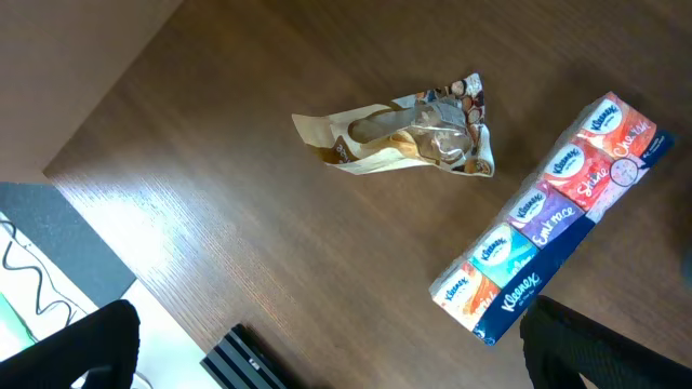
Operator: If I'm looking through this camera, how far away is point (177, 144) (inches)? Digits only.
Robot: 18.3
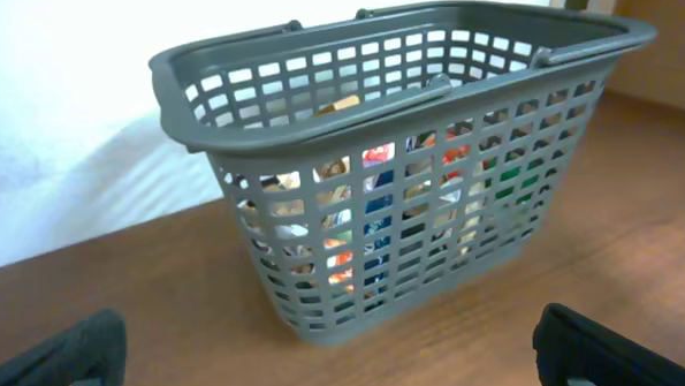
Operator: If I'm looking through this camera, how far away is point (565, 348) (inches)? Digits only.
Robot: 3.2
